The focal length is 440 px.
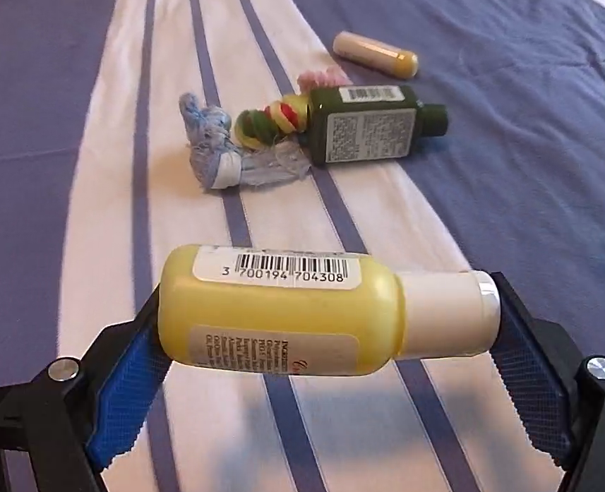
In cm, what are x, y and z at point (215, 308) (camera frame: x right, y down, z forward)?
(-1.9, 1.4, 9.3)

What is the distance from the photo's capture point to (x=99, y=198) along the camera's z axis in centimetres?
24.4

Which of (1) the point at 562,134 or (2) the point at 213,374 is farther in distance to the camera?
(1) the point at 562,134

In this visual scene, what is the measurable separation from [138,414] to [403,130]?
20.7cm

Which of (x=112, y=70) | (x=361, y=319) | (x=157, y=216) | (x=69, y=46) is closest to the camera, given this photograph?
(x=361, y=319)

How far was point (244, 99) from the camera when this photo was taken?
11.59 inches

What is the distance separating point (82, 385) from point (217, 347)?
0.032 metres

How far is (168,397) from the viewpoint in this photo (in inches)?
6.82

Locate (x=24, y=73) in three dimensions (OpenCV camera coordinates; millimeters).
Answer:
(-287, -158, 349)

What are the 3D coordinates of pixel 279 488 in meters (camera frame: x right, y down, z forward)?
(-0.010, 0.095, 0.150)

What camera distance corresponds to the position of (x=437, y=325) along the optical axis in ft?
0.318

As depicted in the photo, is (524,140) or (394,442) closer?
(394,442)

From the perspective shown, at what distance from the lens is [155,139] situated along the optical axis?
10.84 inches

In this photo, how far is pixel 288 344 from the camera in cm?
9.3

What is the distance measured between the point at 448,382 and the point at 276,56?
0.276 m

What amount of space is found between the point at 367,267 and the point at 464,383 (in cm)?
10.1

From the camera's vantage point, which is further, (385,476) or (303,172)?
(303,172)

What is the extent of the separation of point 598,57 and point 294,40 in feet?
1.047

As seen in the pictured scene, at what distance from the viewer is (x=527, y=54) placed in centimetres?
32.8

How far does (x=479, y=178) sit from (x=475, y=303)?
0.162 meters

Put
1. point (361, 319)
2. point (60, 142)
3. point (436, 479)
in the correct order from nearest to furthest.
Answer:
point (361, 319) → point (436, 479) → point (60, 142)

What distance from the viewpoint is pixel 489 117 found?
0.888ft

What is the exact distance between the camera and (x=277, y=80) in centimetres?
30.5
